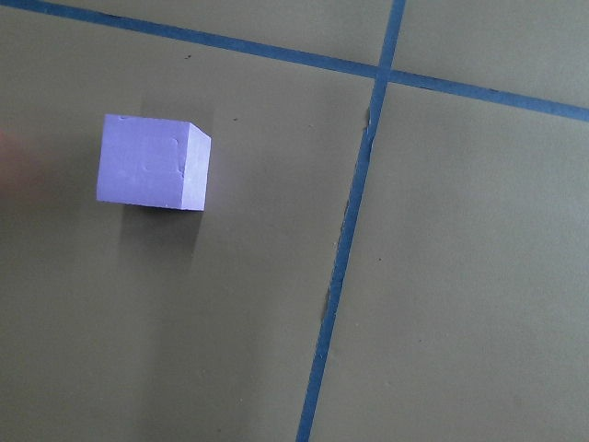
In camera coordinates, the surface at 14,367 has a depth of 35.5 cm.
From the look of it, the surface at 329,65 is 34.5 cm from the camera.
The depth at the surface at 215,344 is 34.8 cm.
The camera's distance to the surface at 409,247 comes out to 34.2 cm.
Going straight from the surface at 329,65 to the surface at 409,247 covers 16.1 cm.
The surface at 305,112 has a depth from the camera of 34.6 cm.
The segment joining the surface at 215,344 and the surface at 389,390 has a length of 14.5 cm.
